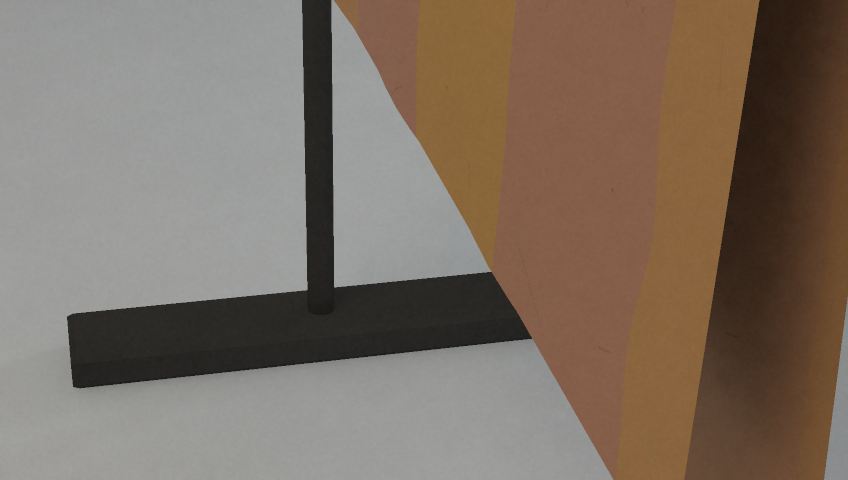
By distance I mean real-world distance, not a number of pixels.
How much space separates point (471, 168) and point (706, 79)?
99 mm

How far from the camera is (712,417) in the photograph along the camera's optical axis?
0.223m

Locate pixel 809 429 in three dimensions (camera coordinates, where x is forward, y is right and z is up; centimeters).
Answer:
(19.2, 4.7, -2.3)

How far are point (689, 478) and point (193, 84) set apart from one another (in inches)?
20.18

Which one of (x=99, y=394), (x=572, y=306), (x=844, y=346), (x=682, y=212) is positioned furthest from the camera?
(x=844, y=346)

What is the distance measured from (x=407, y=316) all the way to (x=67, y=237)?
0.146m

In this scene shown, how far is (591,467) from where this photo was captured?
1.502ft

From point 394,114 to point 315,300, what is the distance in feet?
0.649

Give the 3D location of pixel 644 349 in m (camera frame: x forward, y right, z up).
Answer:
(0.195, 0.027, -0.013)

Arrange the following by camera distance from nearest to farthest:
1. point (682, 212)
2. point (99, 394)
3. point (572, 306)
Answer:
point (682, 212)
point (572, 306)
point (99, 394)

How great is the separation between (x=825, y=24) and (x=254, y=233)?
424 mm

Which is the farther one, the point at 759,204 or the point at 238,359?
the point at 238,359

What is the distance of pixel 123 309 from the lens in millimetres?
510

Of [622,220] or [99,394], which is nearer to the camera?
[622,220]

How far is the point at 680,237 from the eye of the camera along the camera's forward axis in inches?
7.15

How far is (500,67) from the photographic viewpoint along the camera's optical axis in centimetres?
24.8

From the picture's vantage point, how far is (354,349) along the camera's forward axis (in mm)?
505

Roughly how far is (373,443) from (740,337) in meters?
0.267

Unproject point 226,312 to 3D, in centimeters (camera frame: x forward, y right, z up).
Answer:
(51.0, -6.3, -2.3)

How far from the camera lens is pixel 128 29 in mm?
779

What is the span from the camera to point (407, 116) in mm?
312

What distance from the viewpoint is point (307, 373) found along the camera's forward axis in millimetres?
500
